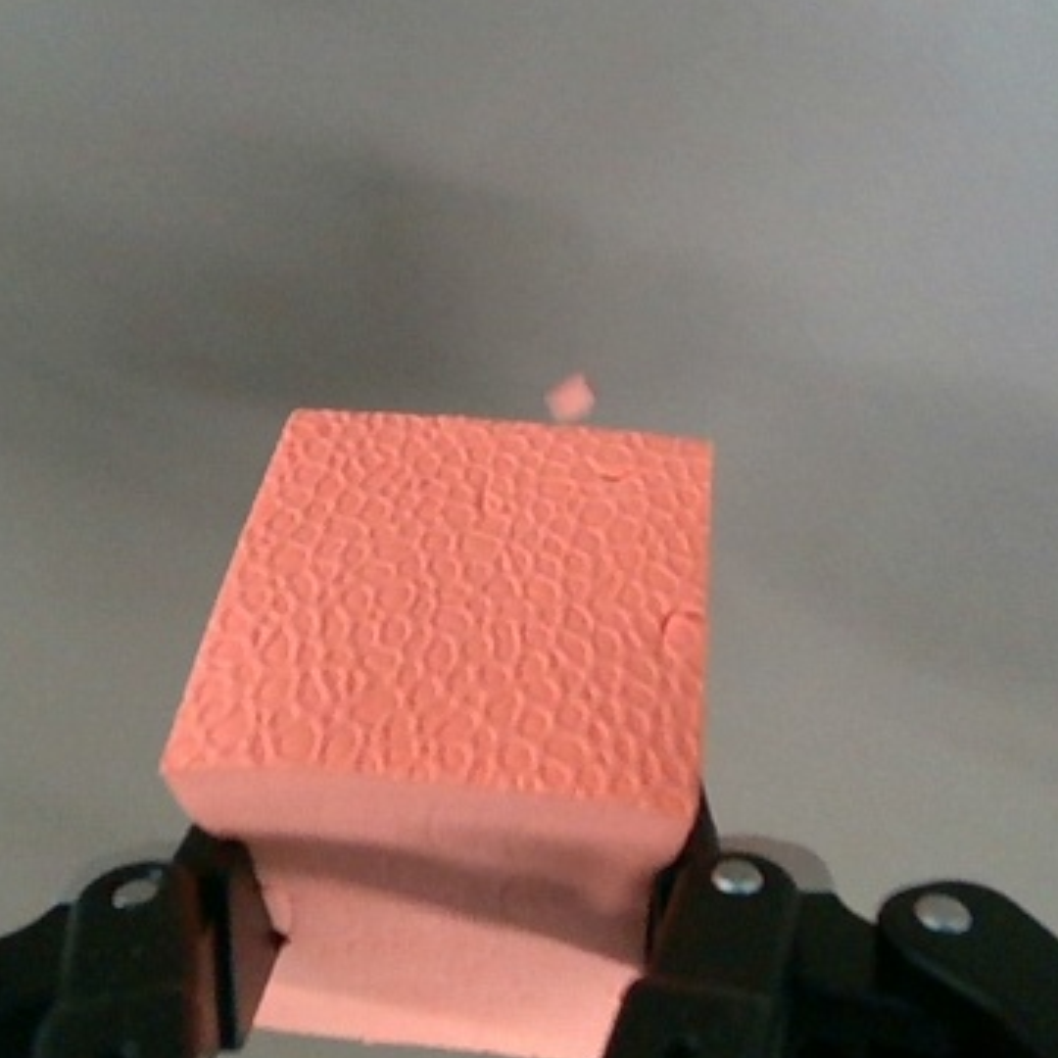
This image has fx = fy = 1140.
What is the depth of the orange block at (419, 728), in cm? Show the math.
Actual size ≈ 5.8 cm
Edges: (183, 704), (701, 758)
Size in pixels = √((701 − 183)² + (758 − 704)²) = 521 px
Depth = focal length × actual size ÷ size in pixels = 1140 × 5.8 ÷ 521 = 12.7 cm
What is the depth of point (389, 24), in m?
0.289
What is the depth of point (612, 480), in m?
0.161
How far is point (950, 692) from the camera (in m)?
0.326
